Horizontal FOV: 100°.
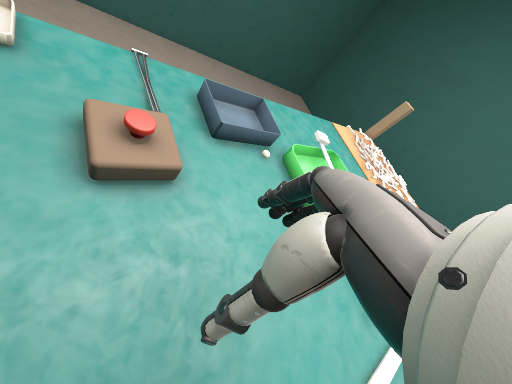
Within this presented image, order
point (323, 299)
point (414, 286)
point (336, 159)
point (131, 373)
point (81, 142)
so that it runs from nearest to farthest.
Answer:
point (414, 286)
point (131, 373)
point (81, 142)
point (323, 299)
point (336, 159)

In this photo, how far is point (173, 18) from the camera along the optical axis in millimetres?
1921

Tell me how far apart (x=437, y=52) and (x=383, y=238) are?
3135 millimetres

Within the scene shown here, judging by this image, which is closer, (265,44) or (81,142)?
(81,142)

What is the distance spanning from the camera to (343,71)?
291.1 cm

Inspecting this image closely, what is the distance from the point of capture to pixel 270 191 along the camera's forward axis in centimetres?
16.7

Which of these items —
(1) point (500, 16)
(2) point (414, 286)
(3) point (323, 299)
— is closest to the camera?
(2) point (414, 286)

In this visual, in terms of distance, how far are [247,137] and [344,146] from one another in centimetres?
72.1

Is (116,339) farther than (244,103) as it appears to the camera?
No

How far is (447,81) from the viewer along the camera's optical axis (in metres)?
2.137

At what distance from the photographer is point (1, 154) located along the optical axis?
0.965 feet

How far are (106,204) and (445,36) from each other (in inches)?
125.38

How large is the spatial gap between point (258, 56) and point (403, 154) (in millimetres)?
2024

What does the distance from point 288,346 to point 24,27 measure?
77.9 centimetres

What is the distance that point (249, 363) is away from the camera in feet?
1.116

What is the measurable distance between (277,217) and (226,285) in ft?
0.836

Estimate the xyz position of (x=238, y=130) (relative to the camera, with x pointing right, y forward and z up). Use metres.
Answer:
(-0.046, 0.567, 0.162)

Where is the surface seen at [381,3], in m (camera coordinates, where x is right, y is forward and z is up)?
(1.471, 2.524, 2.209)

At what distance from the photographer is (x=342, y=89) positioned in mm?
2930

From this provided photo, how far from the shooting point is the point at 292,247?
7.8 cm

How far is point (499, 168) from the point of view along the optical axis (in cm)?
190.4

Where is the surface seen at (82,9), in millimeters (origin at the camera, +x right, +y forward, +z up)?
(-1284, 1594, 1351)
